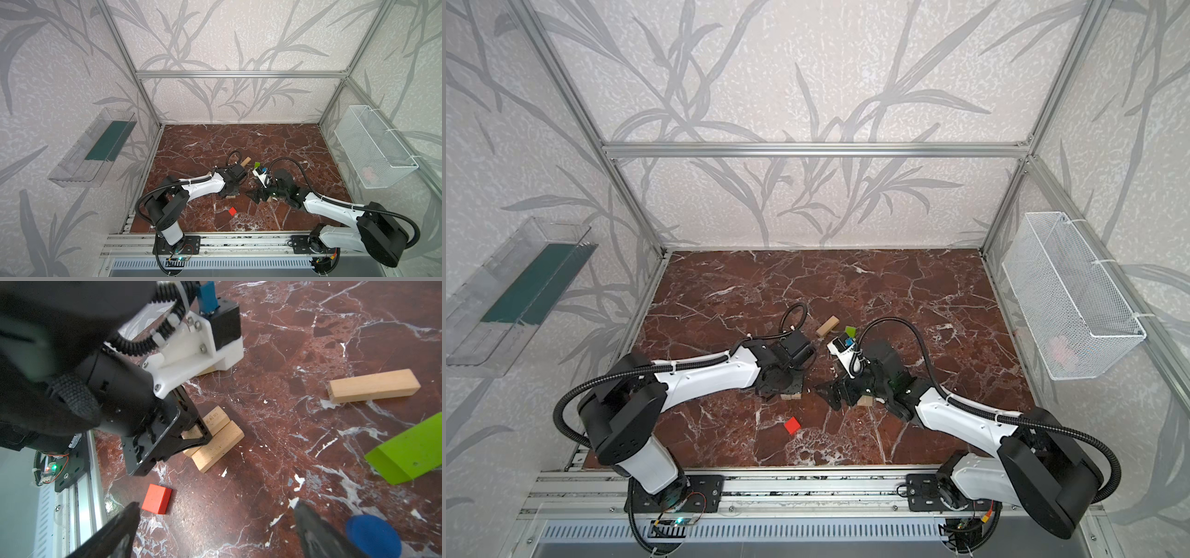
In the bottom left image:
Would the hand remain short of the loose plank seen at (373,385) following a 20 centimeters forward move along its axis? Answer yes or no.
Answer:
no
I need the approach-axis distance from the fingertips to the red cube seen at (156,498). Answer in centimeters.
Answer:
Still 8.0 centimeters.
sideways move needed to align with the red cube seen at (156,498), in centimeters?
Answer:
From here, 7.5 centimeters to the left.
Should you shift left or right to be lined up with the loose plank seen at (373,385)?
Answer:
Looks like right.
